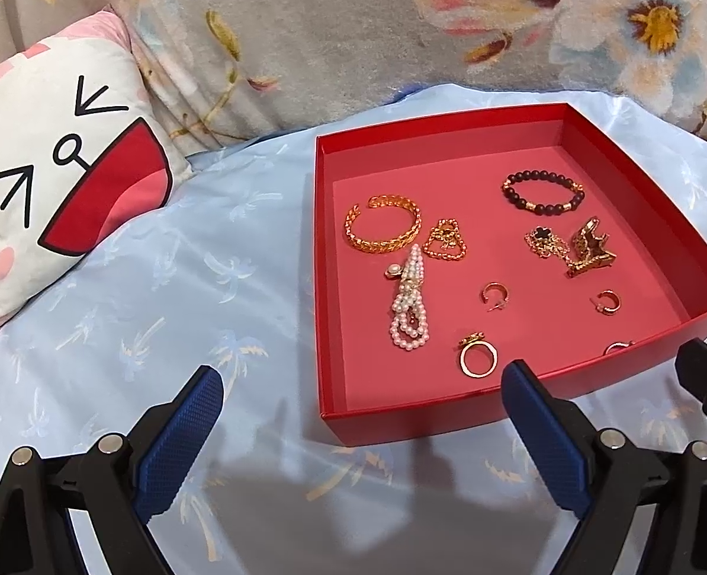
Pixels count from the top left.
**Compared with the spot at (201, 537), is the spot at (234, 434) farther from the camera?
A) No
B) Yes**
B

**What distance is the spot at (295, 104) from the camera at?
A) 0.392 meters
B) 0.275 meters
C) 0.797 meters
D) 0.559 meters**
A

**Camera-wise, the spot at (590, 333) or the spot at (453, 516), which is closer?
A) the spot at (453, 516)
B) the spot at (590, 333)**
A

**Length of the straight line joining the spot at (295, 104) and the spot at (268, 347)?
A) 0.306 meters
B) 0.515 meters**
A

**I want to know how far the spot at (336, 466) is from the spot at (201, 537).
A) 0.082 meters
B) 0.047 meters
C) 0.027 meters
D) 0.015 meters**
A

